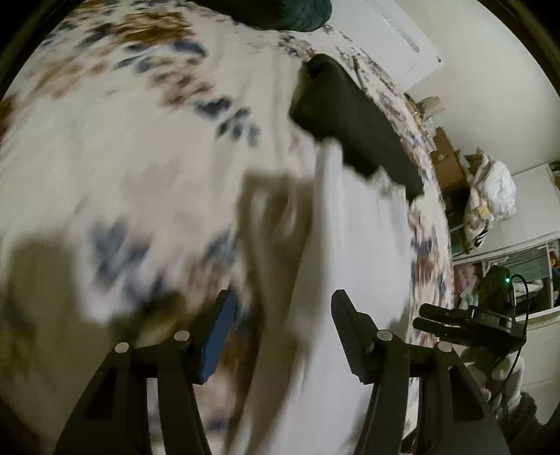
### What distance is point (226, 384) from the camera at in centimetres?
13.2 cm.

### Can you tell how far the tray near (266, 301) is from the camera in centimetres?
Tray not visible.

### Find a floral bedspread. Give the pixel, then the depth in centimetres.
(122, 147), 12.4 cm

